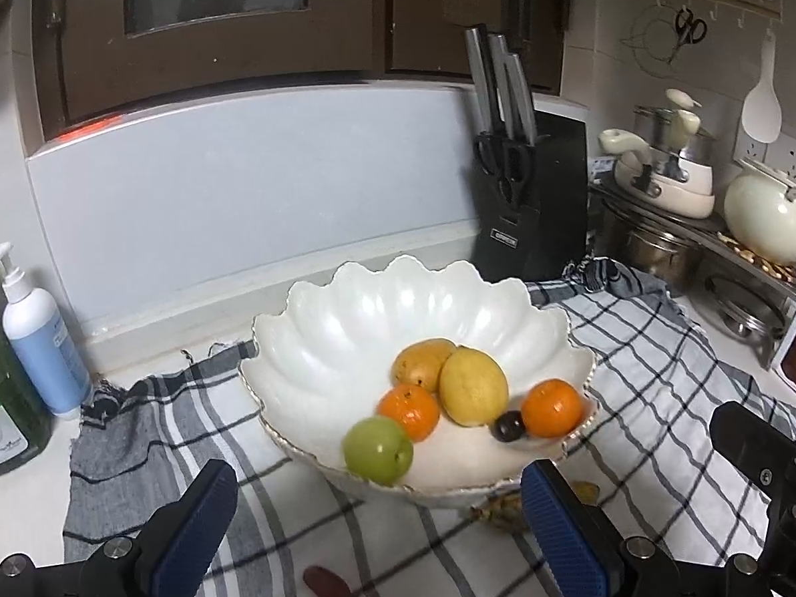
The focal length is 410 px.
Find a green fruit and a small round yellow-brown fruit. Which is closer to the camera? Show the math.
Green fruit: pixel (377, 449), depth ≈ 26.1 cm
Small round yellow-brown fruit: pixel (474, 389), depth ≈ 30.2 cm
Comparison: 26.1 < 30.2
Closer: green fruit
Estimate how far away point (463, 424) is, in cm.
31.8
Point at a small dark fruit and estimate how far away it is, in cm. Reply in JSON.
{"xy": [507, 429], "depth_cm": 30.6}
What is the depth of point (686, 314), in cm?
48.7
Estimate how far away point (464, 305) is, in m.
0.419
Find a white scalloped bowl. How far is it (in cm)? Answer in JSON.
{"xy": [318, 374], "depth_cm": 37.4}
